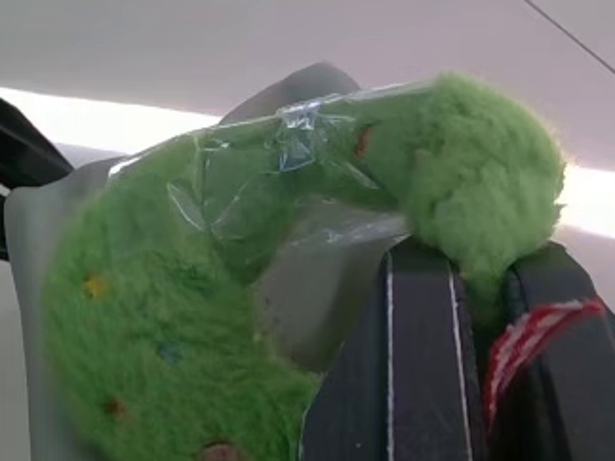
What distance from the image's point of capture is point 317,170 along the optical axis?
0.344 feet

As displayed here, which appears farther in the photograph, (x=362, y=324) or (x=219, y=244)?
(x=219, y=244)

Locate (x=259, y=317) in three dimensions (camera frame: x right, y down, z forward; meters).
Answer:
(-0.006, 0.012, 0.106)

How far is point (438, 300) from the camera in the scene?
7.4cm

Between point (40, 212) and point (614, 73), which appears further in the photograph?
point (614, 73)

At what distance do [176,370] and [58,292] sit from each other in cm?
2.3

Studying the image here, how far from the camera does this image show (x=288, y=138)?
107mm

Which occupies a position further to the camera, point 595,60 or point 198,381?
point 595,60

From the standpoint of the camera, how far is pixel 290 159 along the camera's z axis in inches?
4.19

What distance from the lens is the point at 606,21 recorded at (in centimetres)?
36.7

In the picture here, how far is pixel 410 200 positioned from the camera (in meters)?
0.090

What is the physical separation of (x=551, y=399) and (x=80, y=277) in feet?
0.245

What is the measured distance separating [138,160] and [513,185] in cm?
5.8

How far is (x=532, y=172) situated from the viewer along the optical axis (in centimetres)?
8.3

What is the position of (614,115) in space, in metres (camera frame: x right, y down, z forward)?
(0.138, -0.052, 0.326)

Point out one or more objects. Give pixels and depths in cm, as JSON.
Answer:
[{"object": "green plush keychain", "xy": [237, 317], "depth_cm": 10.6}]

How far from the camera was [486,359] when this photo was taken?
7.8 cm
